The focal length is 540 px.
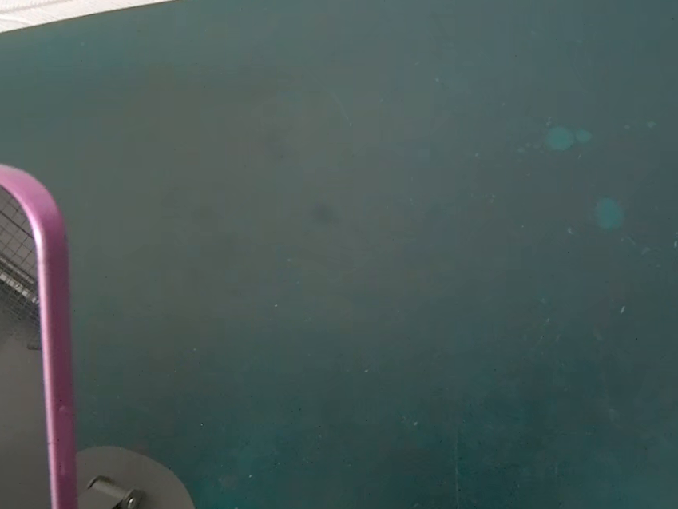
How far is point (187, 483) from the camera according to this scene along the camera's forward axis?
22.2 cm

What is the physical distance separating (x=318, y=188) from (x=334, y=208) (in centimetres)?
1.4

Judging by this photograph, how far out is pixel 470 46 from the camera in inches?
12.10

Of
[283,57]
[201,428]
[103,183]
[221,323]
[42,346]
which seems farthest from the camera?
[283,57]

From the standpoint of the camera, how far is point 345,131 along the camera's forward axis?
0.962 feet

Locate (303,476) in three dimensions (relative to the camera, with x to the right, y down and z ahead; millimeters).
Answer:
(-15, 88, 218)

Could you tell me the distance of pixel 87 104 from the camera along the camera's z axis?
1.064ft

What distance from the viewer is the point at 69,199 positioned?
29.5 centimetres

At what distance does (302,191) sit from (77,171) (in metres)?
0.130

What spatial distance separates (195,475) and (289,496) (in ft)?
0.141

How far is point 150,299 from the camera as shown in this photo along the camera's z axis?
26.3cm

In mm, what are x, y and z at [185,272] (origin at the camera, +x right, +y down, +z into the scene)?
(-76, 10, 267)

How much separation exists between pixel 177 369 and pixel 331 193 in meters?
0.111

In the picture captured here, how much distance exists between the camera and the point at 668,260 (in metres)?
0.242

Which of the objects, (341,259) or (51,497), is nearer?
(51,497)

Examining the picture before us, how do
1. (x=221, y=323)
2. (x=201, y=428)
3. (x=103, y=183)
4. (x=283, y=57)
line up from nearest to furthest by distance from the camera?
1. (x=201, y=428)
2. (x=221, y=323)
3. (x=103, y=183)
4. (x=283, y=57)

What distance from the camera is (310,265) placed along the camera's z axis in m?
0.261

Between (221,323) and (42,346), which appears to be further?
(221,323)

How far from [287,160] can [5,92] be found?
18.8 centimetres

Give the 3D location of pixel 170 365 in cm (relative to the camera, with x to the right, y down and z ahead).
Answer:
(-7.9, 4.9, 24.7)

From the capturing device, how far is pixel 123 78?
0.330 meters

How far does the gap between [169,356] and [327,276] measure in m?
0.083

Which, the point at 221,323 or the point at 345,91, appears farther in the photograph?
the point at 345,91
